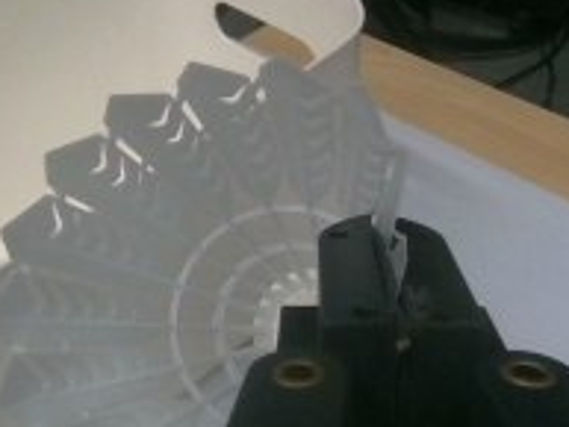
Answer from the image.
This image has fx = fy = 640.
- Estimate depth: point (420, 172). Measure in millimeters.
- 415 mm.
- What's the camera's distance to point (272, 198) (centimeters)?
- 17.4 cm.
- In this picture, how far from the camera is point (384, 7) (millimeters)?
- 1497 mm.
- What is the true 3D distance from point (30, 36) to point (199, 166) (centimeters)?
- 23.2 cm.
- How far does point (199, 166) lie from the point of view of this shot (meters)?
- 0.171 m.
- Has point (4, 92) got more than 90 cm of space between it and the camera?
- No.
